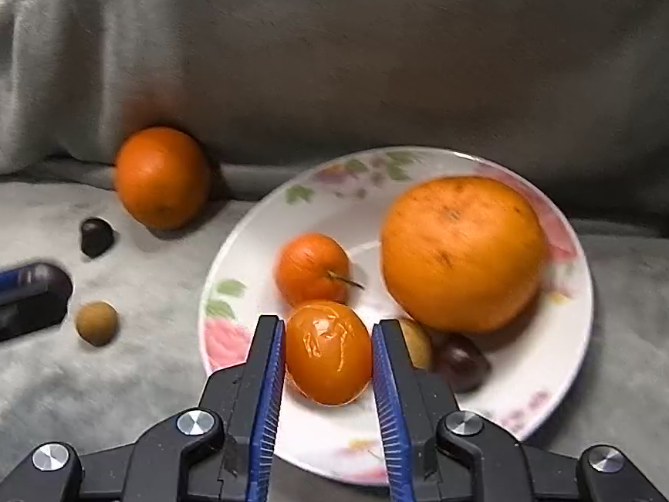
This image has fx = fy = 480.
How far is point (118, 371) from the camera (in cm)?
24.0
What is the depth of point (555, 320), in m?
0.181
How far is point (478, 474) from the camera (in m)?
0.067
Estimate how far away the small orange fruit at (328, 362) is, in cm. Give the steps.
Actual size ≈ 2.8 cm
Endpoints: (328, 300), (328, 405)
Size in the image = 405 - 300 = 105 px
Distance from the camera = focal length · actual size / size in the image = 480 · 2.8 / 105 = 12.8 cm
